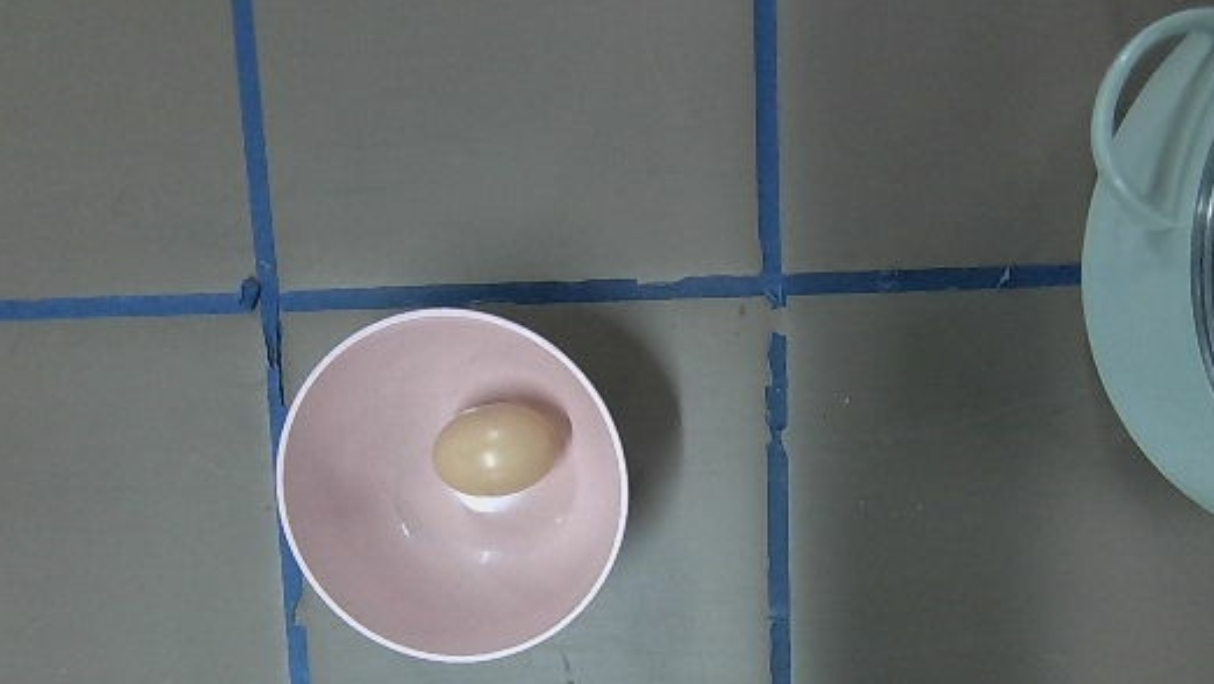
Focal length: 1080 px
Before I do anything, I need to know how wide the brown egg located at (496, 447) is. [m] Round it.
That'd be about 0.06 m.
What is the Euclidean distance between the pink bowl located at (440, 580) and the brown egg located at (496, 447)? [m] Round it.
Just about 0.07 m.
